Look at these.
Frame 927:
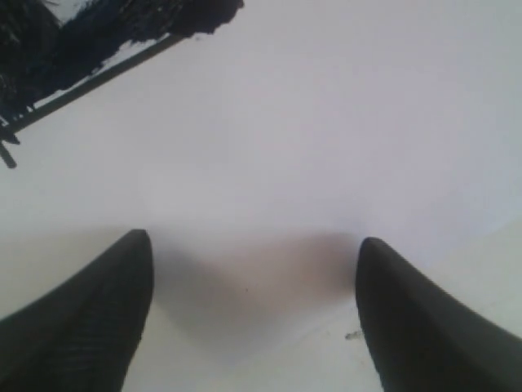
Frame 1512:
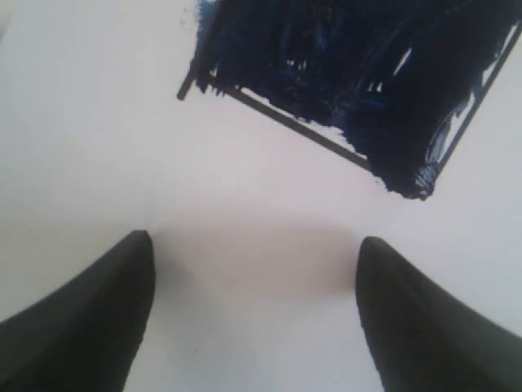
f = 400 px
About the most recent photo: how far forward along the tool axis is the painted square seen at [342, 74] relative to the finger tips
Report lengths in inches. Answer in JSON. {"estimate_in": 1}
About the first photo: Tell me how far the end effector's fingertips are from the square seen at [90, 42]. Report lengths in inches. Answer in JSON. {"estimate_in": 3}
